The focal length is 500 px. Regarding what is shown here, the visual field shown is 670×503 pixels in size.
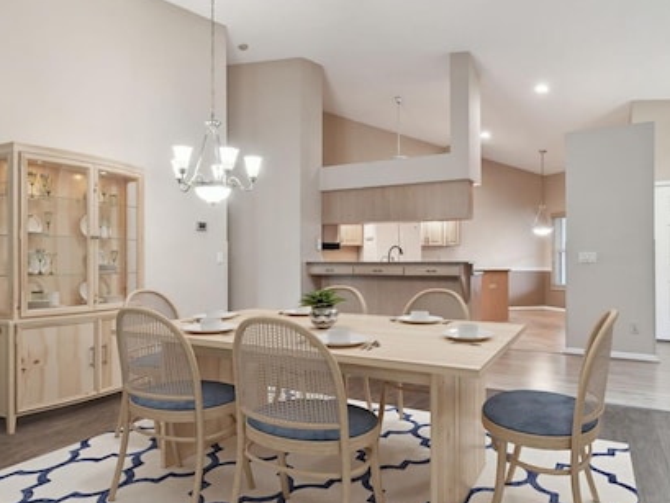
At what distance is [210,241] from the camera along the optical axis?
5.14 meters

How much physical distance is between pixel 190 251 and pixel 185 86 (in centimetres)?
163

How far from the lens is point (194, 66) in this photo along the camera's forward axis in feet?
16.4

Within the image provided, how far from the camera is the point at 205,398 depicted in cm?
227

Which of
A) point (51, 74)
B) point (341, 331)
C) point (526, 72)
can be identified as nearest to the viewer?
point (341, 331)

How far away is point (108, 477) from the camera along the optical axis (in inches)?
98.5

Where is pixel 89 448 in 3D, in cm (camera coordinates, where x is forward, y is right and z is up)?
(289, -146, -116)

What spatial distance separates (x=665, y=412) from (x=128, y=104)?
16.1ft

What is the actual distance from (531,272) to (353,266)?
6.67m

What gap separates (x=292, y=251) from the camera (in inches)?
227

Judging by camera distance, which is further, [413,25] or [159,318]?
[413,25]

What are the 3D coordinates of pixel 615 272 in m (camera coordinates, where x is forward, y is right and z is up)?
(5.59, 3.01, -0.23)

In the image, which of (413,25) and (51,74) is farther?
(413,25)

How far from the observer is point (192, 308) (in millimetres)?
4938

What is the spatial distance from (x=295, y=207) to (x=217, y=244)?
1.09 m

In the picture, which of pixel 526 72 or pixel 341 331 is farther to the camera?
pixel 526 72

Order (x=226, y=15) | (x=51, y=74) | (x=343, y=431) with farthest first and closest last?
(x=226, y=15), (x=51, y=74), (x=343, y=431)

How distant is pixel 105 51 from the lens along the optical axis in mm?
4198

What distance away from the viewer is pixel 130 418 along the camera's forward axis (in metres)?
2.34

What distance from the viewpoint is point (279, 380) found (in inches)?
73.4

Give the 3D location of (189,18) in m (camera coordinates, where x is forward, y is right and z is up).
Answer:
(4.93, -1.44, 2.29)

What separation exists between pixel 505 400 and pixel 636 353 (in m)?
4.10

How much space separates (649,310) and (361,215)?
3242 millimetres
